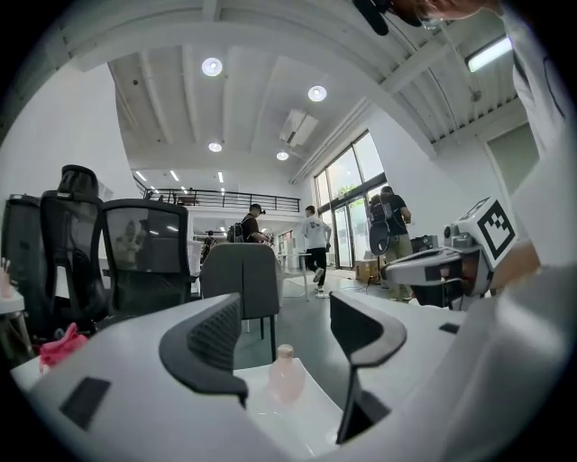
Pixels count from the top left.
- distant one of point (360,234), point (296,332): Point (360,234).
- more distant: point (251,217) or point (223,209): Point (223,209).
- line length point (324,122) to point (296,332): 6.25 m.
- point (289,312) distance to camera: 1.59 m.
